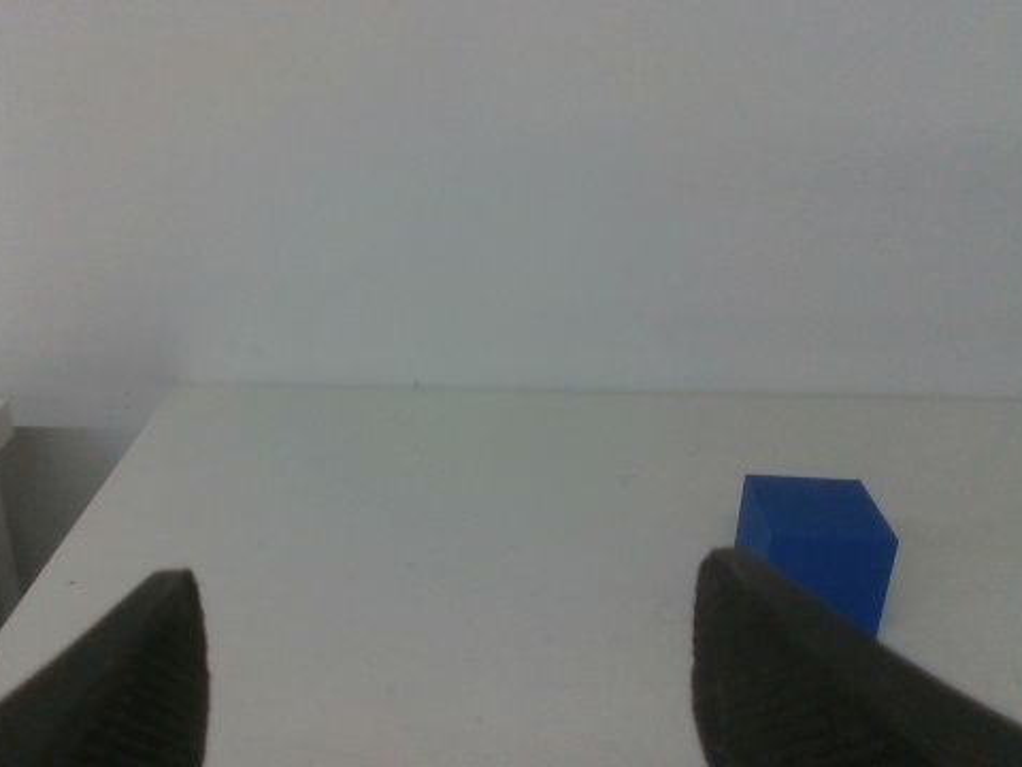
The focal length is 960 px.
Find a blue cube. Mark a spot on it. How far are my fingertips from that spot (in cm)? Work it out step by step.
Where the fingertips would meet: pixel (468, 620), depth: about 11.9 cm
Blue cube: pixel (814, 529), depth: about 39.2 cm
Ahead = object depth - fingertip depth = 39.2 - 11.9 = 27.3 cm
Right of the fingertips: about 14.9 cm
Down from the fingertips: about 2.9 cm
Distance = sqrt(ahead^2 + right^2 + down^2) = sqrt(27.3^2 + 14.9^2 + 2.9^2) = 31.2 cm
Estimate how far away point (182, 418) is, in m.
0.643
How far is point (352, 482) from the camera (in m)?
0.556
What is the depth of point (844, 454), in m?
0.578
